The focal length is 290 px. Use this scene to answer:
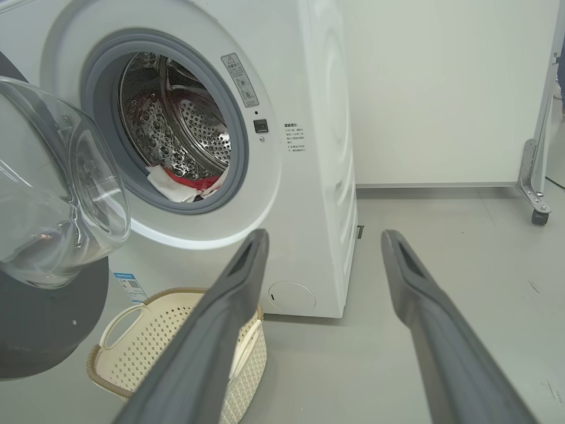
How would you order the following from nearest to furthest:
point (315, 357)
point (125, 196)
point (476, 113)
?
point (125, 196) → point (315, 357) → point (476, 113)

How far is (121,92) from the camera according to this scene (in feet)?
1.846

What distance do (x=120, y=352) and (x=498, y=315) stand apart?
0.735 meters

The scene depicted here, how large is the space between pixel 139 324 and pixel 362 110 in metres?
0.805

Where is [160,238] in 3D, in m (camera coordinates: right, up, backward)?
(-0.244, -0.053, -0.617)

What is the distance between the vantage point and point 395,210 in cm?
96.9

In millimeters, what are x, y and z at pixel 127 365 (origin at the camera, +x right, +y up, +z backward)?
(-276, -276, -543)

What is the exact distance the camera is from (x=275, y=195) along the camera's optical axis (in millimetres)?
482

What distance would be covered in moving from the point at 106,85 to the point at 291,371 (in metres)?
0.602

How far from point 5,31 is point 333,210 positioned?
585 mm

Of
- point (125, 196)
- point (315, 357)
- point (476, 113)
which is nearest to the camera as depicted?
point (125, 196)

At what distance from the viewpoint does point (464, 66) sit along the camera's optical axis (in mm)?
735

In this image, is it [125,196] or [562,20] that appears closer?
[125,196]

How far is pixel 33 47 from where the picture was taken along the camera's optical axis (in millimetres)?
460

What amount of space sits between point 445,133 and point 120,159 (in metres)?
0.860

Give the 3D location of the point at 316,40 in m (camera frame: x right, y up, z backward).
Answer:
(0.047, 0.234, -0.392)

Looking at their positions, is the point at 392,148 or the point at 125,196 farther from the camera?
the point at 392,148

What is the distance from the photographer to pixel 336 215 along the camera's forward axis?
533 mm

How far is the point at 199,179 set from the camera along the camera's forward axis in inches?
24.40

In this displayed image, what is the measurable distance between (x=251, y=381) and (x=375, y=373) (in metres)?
0.218

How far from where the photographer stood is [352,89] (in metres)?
0.861

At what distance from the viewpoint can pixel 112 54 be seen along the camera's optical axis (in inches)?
17.61

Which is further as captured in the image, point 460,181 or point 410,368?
point 460,181
